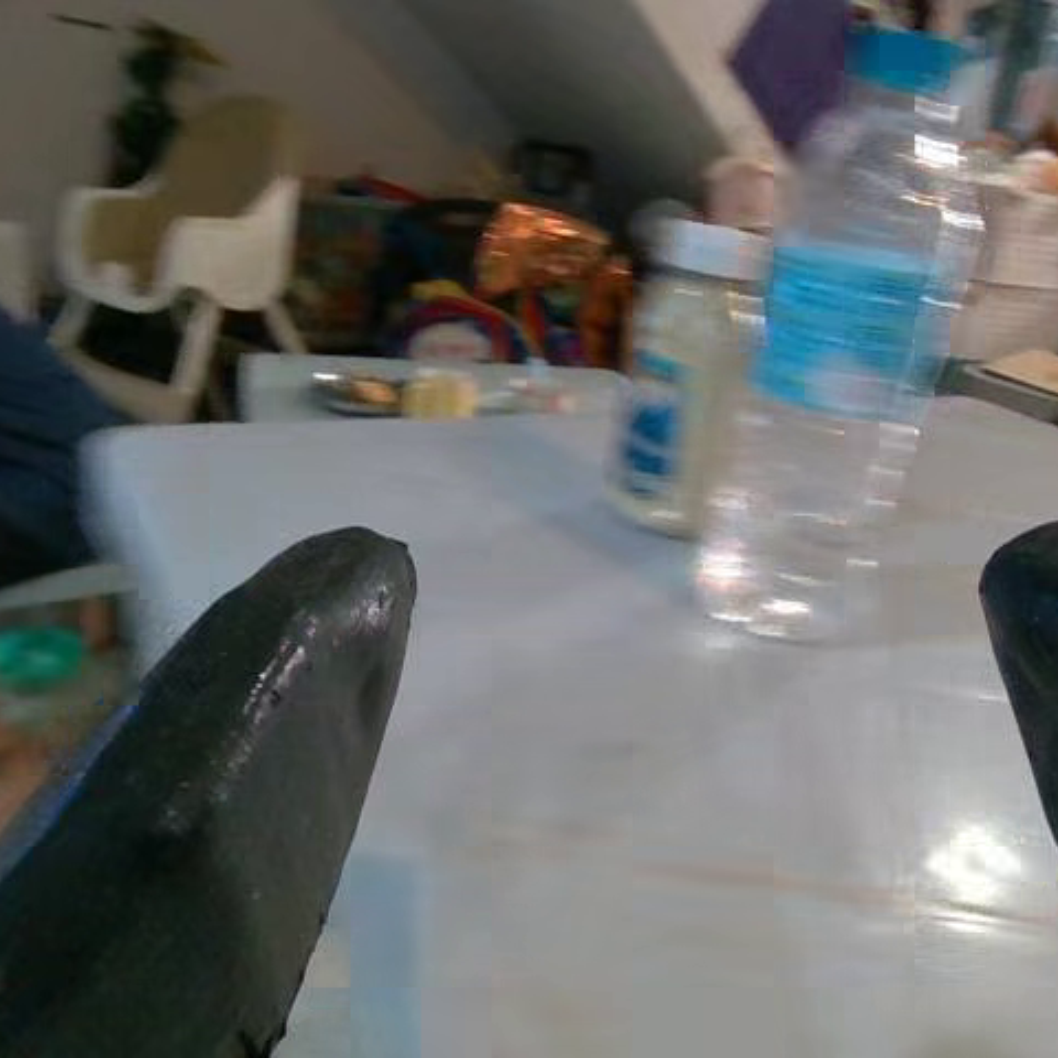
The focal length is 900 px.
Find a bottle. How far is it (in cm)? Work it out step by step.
Position in the image: (699, 298)
Opposite edges: (648, 527), (714, 228)
Apparent size = √((714 - 648)² + (527 - 228)²) = 306 px
Physical size ≈ 13.1 cm
Depth = focal length × physical size / apparent size = 900 × 13.1 / 306 = 38.5 cm
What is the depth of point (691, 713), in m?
0.29
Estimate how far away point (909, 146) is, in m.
0.28
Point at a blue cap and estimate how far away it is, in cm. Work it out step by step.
Position in the image: (900, 60)
Opposite edges: (850, 53), (953, 68)
Apparent size = √((953 - 850)² + (68 - 53)²) = 104 px
Physical size ≈ 3.3 cm
Depth = focal length × physical size / apparent size = 900 × 3.3 / 104 = 28.6 cm
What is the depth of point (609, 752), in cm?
26.3
